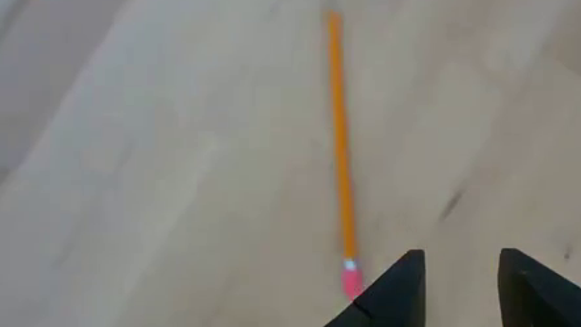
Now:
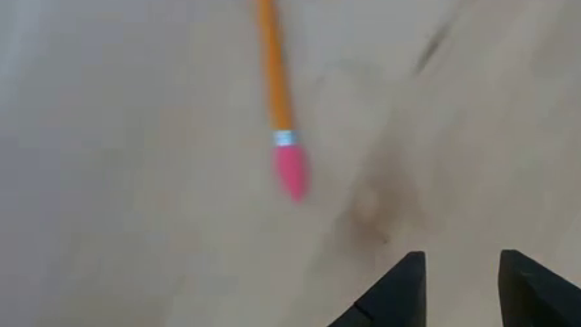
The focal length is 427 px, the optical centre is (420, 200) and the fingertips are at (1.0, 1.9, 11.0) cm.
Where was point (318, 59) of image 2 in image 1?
[376, 207]
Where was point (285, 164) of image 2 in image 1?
[349, 284]
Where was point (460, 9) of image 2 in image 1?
[471, 180]
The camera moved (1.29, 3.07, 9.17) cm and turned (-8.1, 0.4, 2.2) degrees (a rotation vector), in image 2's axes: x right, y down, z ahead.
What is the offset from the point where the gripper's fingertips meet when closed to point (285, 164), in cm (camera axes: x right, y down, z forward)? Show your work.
In image 1: (349, 284)
Lens distortion: small
Without the rotation = (349, 284) rotated by (8.1, -0.4, -2.2) degrees = (349, 225)
Disparity in x = 349 - 285 = 64 px
Pixels from centre = 349 - 420 = -71 px
Depth = (focal length * move right - pixels from centre * move ahead) / disparity = (427 * 1.29 - (-71) * 9.17) / 64 = (550.83 - (-651.07)) / 64 = 1201.9 / 64 = 18.8 cm
Right of the camera = (x - centre x) * depth / focal length = (285 - 420) * 18.8 / 427 = -5.9 cm
Down from the camera = (y - centre y) * depth / focal length = (164 - 200) * 18.8 / 427 = -1.6 cm
Offset = (right, down, depth) - fingertips = (-5.9, -1.6, 18.8) - (1.0, 1.9, 11.0) = (-6.9, -3.5, 7.8) cm
Between the fingers? no
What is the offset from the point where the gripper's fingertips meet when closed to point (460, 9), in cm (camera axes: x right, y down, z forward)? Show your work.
In image 1: (471, 180)
Lens distortion: small
Without the rotation = (471, 180) rotated by (8.1, -0.4, -2.2) degrees = (467, 117)
Disparity in y = 117 - 9 = 108 px
Pixels from centre = 117 - 200 = -83 px
Depth = (focal length * move down - pixels from centre * move ahead) / disparity = (427 * 3.07 - (-83) * 9.17) / 108 = (1310.89 - (-761.11)) / 108 = 2072 / 108 = 19.2 cm
Right of the camera = (x - centre x) * depth / focal length = (460 - 420) * 19.2 / 427 = 1.8 cm
Down from the camera = (y - centre y) * depth / focal length = (9 - 200) * 19.2 / 427 = -8.6 cm
Offset = (right, down, depth) - fingertips = (1.8, -8.6, 19.2) - (1.0, 1.9, 11.0) = (0.8, -10.5, 8.2) cm
Between the fingers? no
